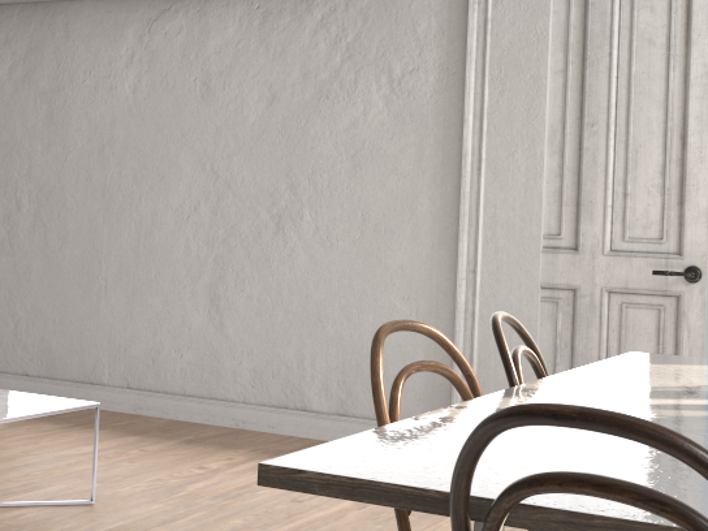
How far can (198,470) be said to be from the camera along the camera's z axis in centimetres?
527

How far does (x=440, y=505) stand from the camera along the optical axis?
4.69 feet

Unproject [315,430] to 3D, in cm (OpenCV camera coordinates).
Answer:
(-21, 87, 622)

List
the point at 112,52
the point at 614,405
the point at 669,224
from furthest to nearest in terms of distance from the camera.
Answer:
the point at 112,52, the point at 669,224, the point at 614,405

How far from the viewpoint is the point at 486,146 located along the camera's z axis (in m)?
5.82

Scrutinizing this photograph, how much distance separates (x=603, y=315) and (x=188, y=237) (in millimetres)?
2413

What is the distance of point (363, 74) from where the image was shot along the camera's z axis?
612 centimetres

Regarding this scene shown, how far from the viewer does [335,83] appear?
6.20 meters

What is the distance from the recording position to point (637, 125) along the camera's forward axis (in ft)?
18.2

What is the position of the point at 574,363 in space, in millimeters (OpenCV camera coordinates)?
(1066, 472, 5647)

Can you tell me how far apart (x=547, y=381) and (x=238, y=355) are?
400 cm

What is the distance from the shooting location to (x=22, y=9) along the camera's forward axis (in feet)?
23.5

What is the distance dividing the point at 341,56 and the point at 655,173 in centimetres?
178

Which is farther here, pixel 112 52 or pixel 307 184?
pixel 112 52

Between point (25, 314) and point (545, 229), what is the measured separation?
3338 mm

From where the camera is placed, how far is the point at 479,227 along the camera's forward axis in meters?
5.83

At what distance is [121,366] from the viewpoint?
6816 mm

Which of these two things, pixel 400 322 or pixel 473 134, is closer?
pixel 400 322

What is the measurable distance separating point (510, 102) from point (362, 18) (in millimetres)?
965

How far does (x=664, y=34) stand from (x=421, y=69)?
1238 millimetres

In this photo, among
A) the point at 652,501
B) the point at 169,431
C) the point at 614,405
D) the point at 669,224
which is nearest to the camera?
the point at 652,501

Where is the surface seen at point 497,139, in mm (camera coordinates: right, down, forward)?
(723, -633, 5796)

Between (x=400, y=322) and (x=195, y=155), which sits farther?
(x=195, y=155)
